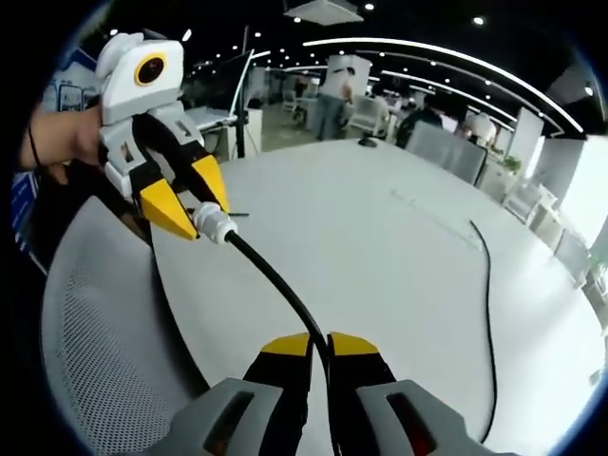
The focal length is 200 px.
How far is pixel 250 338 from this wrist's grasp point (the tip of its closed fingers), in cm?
13.3

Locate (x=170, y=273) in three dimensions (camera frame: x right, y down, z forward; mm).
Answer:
(-231, 59, 263)

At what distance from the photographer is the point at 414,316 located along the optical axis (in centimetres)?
25.1

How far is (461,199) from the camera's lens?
1.980ft

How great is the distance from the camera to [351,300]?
0.269 metres

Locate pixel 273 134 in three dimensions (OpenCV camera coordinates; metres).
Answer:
(-0.801, -2.056, 3.624)

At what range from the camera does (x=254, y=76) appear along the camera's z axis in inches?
149.26

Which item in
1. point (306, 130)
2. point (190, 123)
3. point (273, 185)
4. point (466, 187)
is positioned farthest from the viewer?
point (306, 130)

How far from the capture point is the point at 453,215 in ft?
1.635

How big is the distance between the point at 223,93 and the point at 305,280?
0.687m

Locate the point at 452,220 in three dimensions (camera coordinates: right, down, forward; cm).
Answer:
(39.7, -4.5, 47.2)

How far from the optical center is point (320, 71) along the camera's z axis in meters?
4.029

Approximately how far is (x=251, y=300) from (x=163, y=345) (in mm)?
146

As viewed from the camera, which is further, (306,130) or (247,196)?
(306,130)

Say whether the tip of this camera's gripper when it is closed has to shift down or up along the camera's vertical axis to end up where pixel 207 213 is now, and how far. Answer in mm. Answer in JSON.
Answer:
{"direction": "up", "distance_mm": 77}

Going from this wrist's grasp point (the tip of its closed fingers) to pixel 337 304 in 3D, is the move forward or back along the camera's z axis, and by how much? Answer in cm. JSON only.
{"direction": "forward", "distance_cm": 13.8}

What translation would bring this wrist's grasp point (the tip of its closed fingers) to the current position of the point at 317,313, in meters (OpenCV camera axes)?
(0.002, 0.039, 0.123)

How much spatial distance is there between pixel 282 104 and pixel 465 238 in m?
5.323

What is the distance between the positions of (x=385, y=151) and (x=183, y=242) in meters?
0.931

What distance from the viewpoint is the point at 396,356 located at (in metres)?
0.206

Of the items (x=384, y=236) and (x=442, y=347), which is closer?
(x=442, y=347)

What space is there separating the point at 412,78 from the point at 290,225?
16.406 feet

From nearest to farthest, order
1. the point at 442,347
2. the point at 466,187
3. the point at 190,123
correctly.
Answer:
the point at 190,123 < the point at 442,347 < the point at 466,187

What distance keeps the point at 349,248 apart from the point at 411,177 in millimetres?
506

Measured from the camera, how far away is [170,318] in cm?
22.0

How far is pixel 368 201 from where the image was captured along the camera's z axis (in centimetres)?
48.0

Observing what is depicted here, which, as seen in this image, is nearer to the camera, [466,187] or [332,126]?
[466,187]
